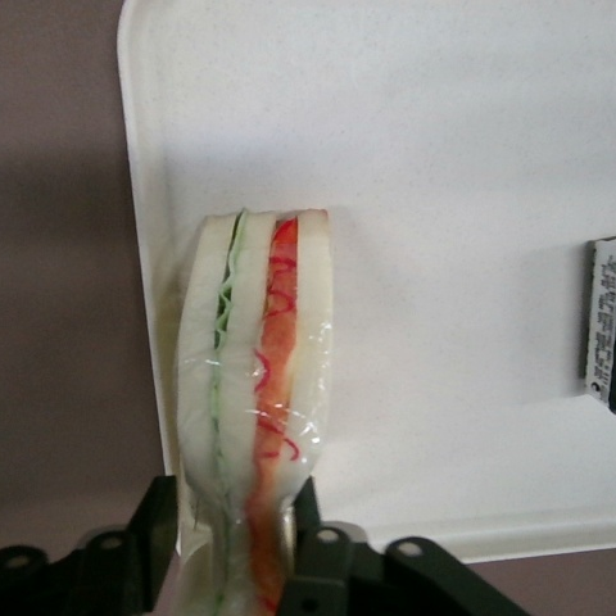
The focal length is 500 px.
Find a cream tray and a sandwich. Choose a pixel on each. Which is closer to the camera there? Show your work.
Cream tray: at (463, 168), depth ≈ 19.5 cm
Sandwich: at (259, 334), depth ≈ 13.6 cm
Comparison: 13.6 < 19.5
Answer: sandwich
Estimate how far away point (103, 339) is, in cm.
20.5
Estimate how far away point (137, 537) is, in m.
0.110
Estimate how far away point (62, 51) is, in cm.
16.8
